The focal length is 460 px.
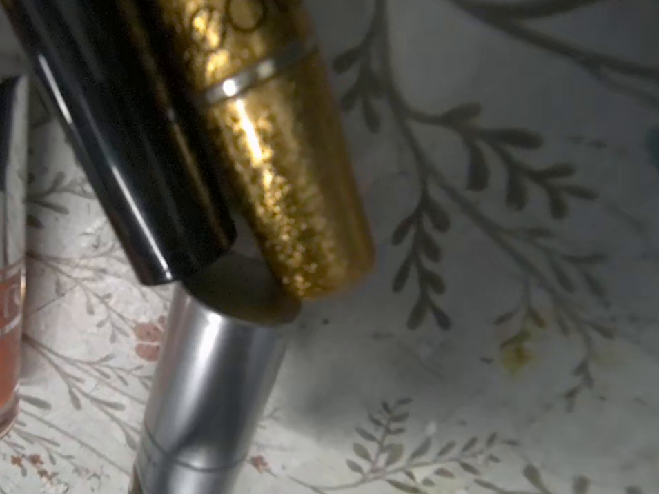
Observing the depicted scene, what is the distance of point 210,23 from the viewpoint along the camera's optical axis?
2.38 inches

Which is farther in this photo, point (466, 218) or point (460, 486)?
point (460, 486)

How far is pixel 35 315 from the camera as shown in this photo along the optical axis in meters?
0.093

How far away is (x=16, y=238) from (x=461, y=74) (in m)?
0.081

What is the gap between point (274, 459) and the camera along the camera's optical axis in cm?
11.1

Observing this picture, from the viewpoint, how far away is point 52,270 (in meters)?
0.089

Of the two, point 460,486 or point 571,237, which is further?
point 460,486

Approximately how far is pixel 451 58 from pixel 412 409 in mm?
65

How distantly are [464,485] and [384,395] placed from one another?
0.099ft

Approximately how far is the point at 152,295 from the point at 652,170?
0.293 feet

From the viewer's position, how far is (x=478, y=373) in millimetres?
105

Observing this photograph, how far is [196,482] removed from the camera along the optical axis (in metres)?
0.085

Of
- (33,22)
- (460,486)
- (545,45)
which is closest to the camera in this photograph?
(33,22)

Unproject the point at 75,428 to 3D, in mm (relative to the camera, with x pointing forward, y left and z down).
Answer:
(104, 64, 43)

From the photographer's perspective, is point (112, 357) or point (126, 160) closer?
point (126, 160)

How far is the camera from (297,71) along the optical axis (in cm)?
6.5

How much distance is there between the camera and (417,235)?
0.305ft

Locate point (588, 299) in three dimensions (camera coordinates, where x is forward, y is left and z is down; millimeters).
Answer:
(101, -45, 9)

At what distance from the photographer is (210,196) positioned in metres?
0.071

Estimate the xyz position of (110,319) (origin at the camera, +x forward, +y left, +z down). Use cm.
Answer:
(9.4, 4.9, 1.5)

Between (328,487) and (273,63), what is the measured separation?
0.094 metres

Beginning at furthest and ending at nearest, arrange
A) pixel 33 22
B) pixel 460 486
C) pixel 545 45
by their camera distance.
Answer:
pixel 460 486 > pixel 545 45 > pixel 33 22

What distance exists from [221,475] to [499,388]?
5.9 cm
